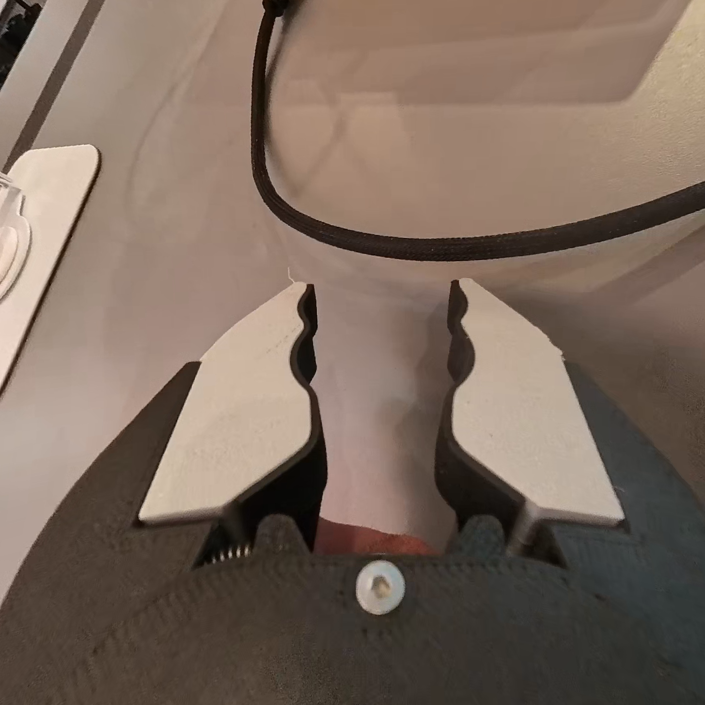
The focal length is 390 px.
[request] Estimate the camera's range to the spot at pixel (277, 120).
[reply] Approximately 225 mm.
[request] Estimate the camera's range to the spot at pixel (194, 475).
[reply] Approximately 71 mm.
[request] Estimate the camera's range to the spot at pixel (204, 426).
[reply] Approximately 79 mm.
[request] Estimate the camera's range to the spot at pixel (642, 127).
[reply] Approximately 125 mm.
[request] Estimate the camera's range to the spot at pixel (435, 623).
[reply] Approximately 48 mm.
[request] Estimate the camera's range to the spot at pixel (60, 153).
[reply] Approximately 354 mm.
